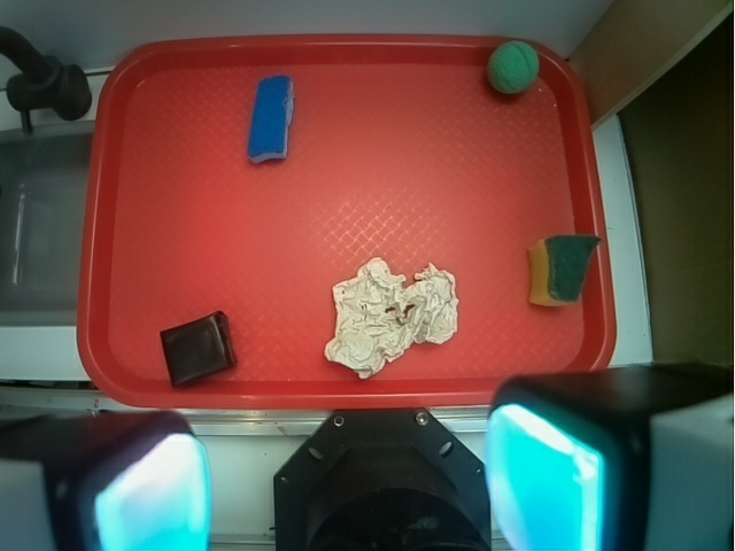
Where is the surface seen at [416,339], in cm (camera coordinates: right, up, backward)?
(4.6, -4.0, -26.1)

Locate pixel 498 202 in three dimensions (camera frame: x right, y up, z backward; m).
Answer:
(0.115, 0.060, -0.288)

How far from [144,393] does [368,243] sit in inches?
7.40

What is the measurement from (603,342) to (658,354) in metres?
0.065

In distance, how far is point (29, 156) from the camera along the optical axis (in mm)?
295

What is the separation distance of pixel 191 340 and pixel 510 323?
8.85 inches

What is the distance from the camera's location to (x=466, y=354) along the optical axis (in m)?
0.271

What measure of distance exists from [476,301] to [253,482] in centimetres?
20.5

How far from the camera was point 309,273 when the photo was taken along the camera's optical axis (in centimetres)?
27.9

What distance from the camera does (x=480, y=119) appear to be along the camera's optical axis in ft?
0.973

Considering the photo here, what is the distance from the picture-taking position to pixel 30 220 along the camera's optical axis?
289mm

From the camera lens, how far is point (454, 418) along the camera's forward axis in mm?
262

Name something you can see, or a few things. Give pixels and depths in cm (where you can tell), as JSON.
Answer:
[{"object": "green ball", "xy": [513, 68], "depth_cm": 28.2}, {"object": "crumpled white paper", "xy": [391, 317], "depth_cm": 26.0}, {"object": "blue sponge", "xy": [271, 118], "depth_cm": 28.7}, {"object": "red tray", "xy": [346, 392]}]

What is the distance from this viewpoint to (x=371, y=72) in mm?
300

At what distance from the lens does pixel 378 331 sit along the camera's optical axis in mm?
258
